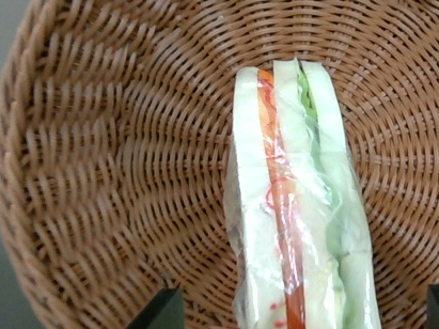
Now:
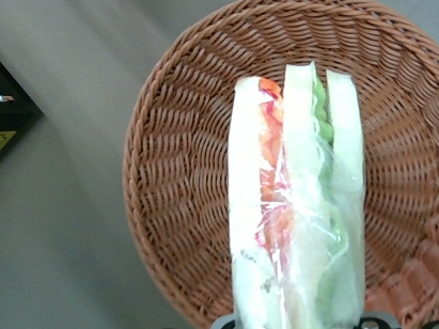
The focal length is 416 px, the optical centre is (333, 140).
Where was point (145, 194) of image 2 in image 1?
[36, 179]
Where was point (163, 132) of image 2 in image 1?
[74, 79]
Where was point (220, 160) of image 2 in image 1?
[169, 129]
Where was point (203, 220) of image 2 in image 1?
[136, 222]
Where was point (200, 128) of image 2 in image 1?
[137, 78]
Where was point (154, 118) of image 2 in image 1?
[57, 50]
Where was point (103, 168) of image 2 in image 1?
out of view
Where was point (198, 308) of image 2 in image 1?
out of view
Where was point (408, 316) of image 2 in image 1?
out of view
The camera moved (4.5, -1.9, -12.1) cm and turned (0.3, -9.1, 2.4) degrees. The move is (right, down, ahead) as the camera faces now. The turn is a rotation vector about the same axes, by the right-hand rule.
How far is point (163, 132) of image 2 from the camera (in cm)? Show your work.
Match in image 1: (74, 79)
Lens distortion: small
Corrected for the turn = (74, 79) rotated by (-0.3, 9.1, -2.4) degrees = (156, 95)
Parallax in y = 95 - 132 = -37 px
Pixels from centre = 95 - 140 = -45 px
Depth = (focal length * move down - pixels from centre * move ahead) / parallax = (416 * (-1.9) - (-45) * (-12.1)) / (-37) = (-790.4 - 544.5) / (-37) = -1334.9 / (-37) = 36.1 cm
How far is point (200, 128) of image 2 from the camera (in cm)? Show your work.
Match in image 1: (137, 78)
Lens distortion: small
Corrected for the turn = (137, 78) rotated by (-0.3, 9.1, -2.4) degrees = (211, 90)
Parallax in y = 90 - 128 = -38 px
Pixels from centre = 90 - 140 = -50 px
Depth = (focal length * move down - pixels from centre * move ahead) / parallax = (416 * (-1.9) - (-50) * (-12.1)) / (-38) = (-790.4 - 605) / (-38) = -1395.4 / (-38) = 36.7 cm
